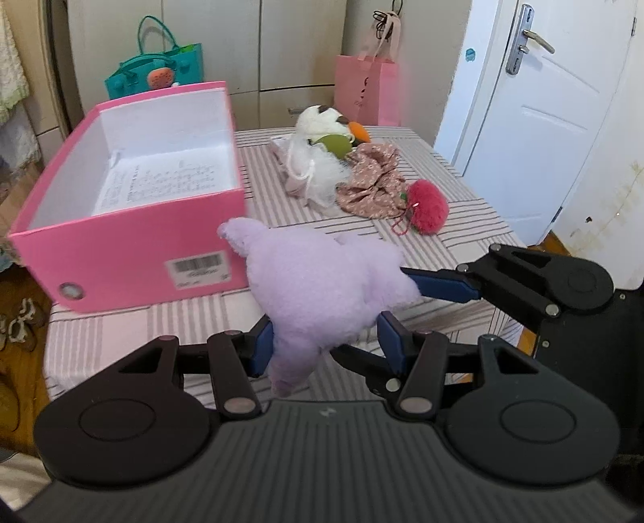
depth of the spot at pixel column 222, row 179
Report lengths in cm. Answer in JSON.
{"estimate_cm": 38}
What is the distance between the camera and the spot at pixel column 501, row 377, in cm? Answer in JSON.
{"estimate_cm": 6}
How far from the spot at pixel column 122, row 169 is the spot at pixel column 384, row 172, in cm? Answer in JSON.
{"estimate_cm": 39}
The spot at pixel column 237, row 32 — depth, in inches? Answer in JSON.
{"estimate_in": 33}
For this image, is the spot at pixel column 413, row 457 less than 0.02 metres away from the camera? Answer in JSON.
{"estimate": false}
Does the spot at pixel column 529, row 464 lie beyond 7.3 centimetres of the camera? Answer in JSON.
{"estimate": false}
